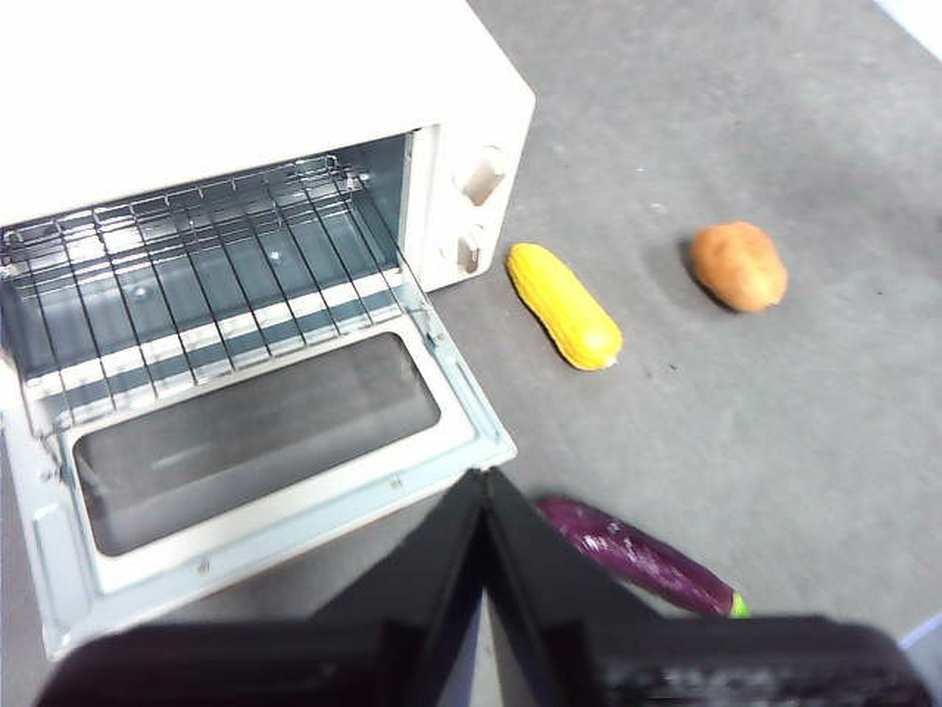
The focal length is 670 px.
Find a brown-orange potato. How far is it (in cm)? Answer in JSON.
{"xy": [739, 268], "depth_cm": 56.7}
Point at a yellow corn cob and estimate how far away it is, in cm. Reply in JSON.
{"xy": [565, 305], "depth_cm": 53.5}
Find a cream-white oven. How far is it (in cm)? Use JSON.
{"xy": [221, 72], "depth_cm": 37.1}
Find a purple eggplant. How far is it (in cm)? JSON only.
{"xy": [633, 553], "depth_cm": 44.1}
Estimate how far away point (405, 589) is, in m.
0.084
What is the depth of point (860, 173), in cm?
73.2
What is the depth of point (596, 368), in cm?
53.3
